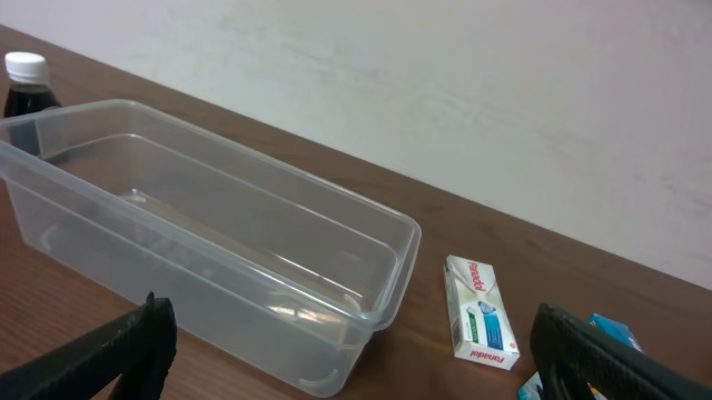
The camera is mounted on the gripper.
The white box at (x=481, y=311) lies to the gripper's right.
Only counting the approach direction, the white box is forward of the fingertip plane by 190 mm.
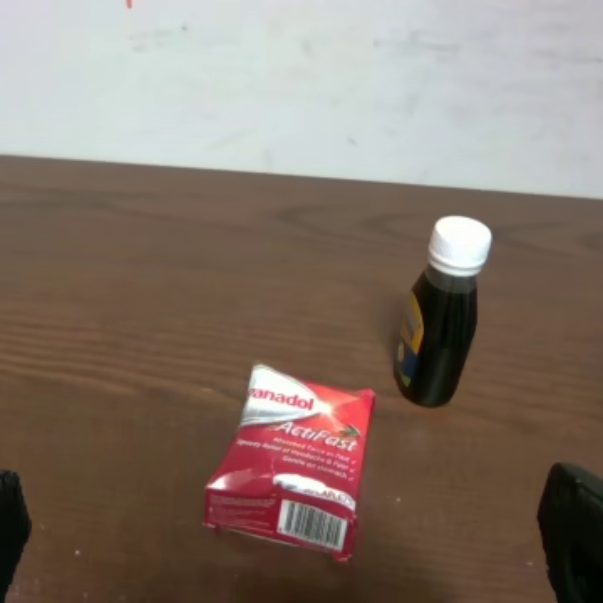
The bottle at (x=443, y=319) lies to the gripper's right.
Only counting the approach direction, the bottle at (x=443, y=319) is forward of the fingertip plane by 185 mm.
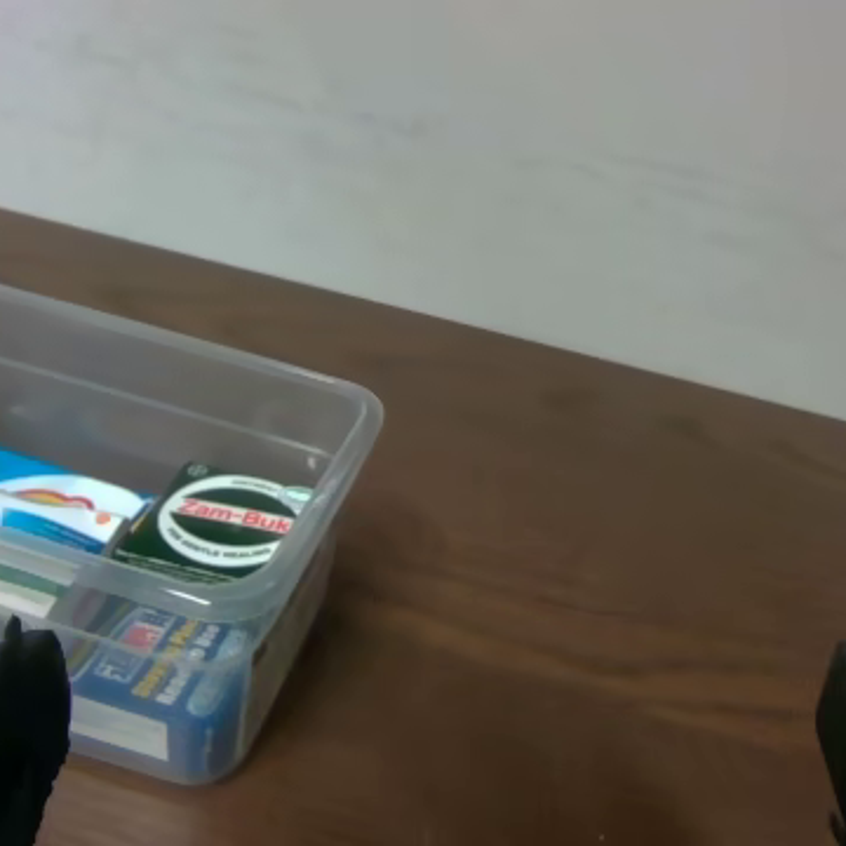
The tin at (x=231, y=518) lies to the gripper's left.
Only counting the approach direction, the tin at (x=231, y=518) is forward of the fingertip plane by 183 mm.
